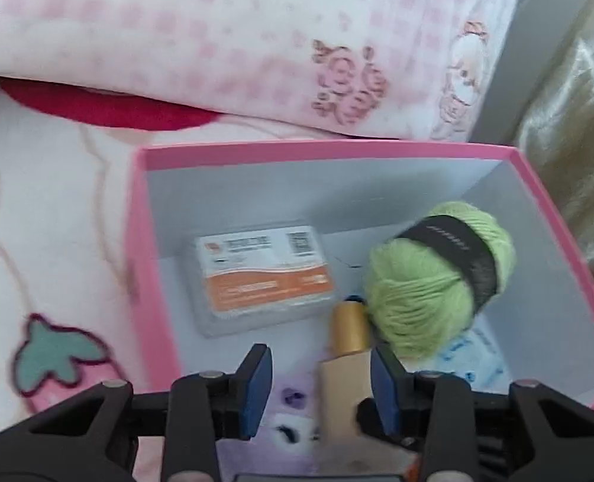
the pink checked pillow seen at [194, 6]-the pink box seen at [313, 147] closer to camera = The pink box.
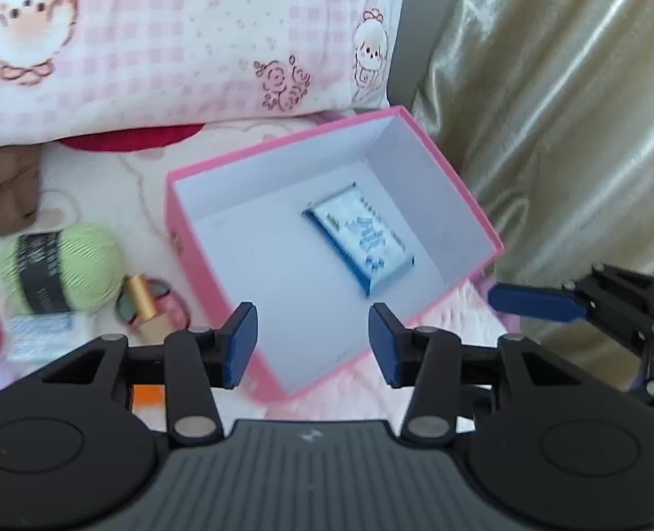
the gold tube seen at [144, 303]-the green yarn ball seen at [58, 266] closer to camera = The green yarn ball.
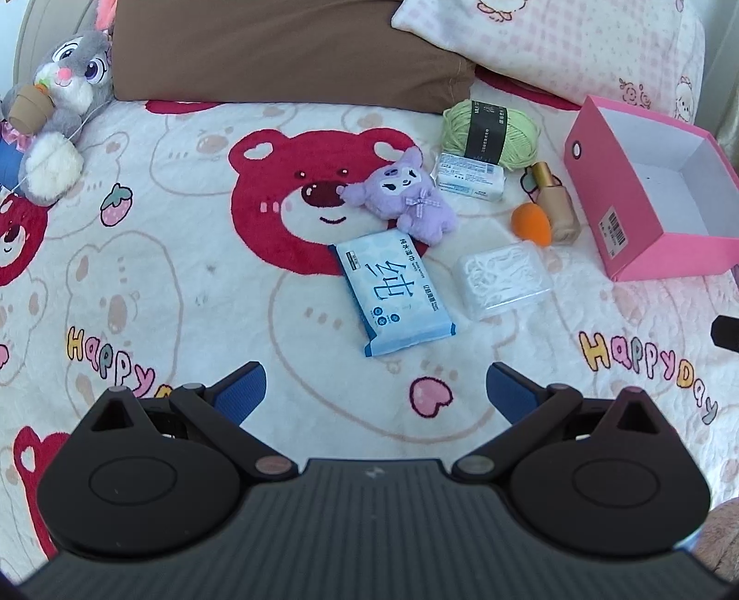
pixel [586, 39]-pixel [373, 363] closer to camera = Pixel [373, 363].
